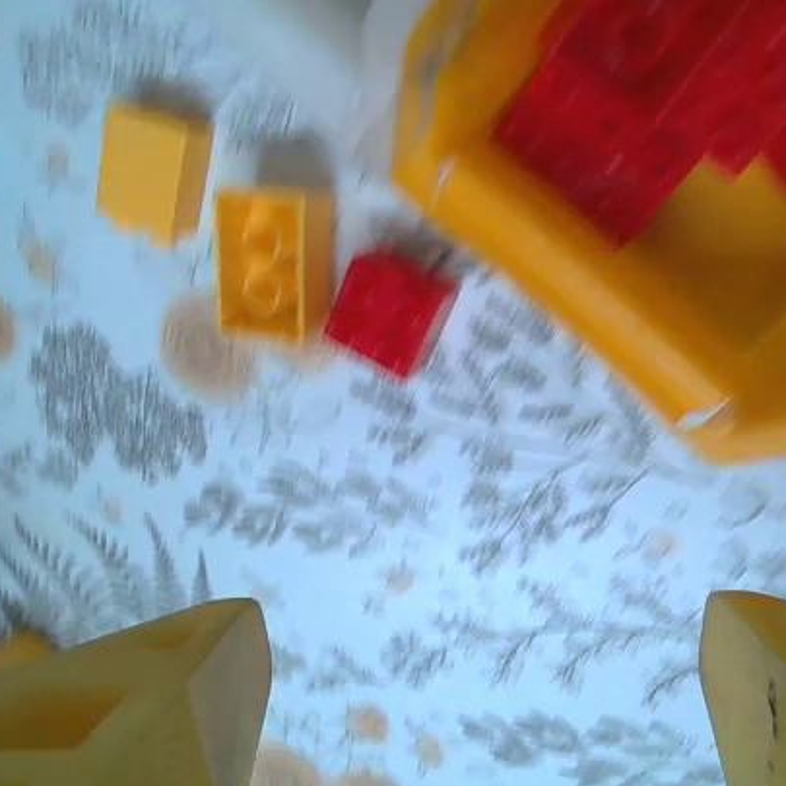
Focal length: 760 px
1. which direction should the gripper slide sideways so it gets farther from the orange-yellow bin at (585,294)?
left
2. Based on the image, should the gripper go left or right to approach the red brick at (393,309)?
left
